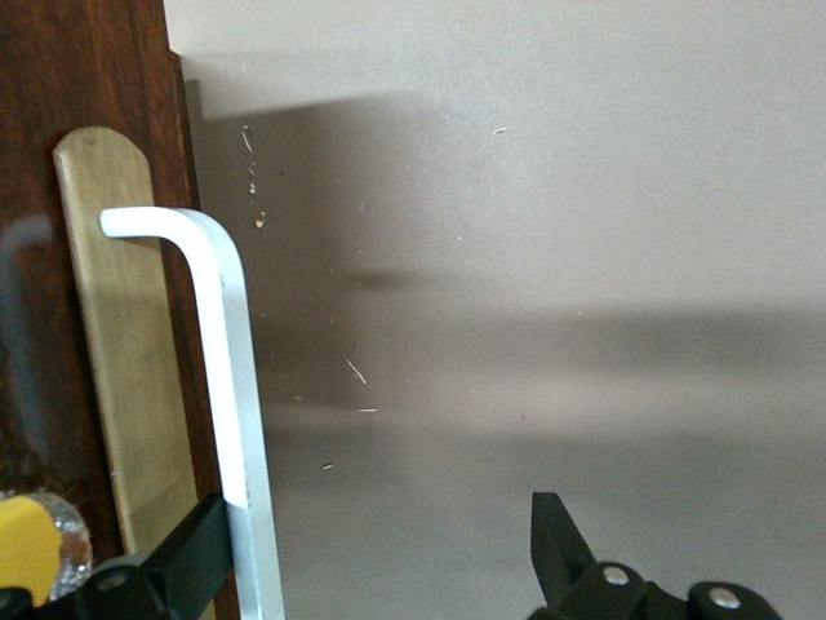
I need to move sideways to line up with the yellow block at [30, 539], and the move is 3 in to the left.
